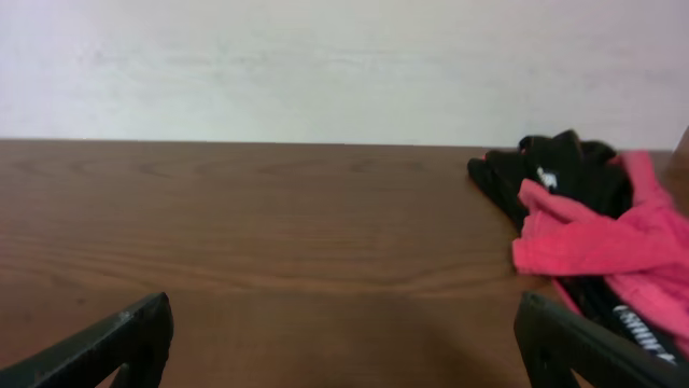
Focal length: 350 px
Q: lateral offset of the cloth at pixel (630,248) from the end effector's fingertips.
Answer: right 9.4 inches
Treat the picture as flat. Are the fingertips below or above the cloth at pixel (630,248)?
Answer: below
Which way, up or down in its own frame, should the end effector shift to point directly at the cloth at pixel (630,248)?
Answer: down
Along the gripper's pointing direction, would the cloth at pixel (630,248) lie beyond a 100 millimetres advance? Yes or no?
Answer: yes
